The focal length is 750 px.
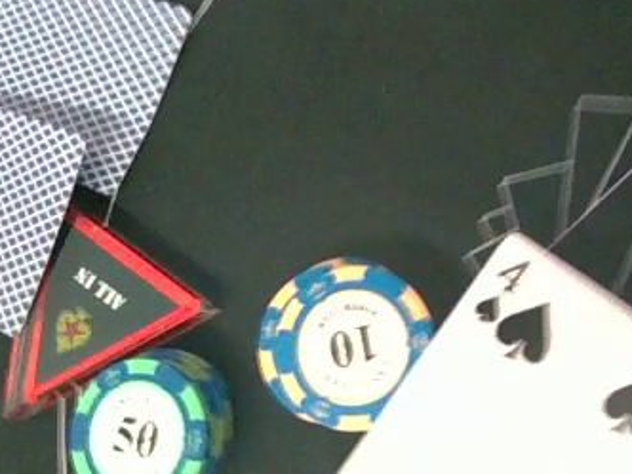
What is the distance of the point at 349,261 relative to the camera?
0.622 ft

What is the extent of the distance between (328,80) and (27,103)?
10.3 centimetres

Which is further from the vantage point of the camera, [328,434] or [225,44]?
[225,44]

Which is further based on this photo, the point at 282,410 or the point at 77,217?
the point at 77,217

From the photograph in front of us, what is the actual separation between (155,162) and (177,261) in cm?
3.3

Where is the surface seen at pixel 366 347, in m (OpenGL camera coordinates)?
(0.012, -0.027, -0.179)

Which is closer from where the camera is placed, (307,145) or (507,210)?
(507,210)

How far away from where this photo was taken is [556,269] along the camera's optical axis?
0.169 metres

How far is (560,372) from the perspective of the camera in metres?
0.166

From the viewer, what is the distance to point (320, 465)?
195 millimetres

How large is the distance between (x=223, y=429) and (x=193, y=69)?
11.0 cm

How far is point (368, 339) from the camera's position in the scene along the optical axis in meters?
0.179

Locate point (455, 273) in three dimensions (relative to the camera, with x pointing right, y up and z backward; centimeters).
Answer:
(3.7, -0.9, -19.3)

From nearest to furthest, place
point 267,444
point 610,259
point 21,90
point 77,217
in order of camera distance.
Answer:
1. point 610,259
2. point 267,444
3. point 77,217
4. point 21,90

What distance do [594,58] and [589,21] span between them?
1.1cm

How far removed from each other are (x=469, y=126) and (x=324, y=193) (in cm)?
4.4

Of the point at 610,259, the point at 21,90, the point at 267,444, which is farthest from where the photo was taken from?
the point at 21,90

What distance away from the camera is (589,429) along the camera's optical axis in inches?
6.43

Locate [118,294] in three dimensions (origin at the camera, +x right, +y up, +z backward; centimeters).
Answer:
(-5.6, -1.7, -22.0)

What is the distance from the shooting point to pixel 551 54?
19.6 cm

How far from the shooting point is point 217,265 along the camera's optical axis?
0.716 feet

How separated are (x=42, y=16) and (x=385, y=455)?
18.6cm

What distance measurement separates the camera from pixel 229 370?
8.26 inches
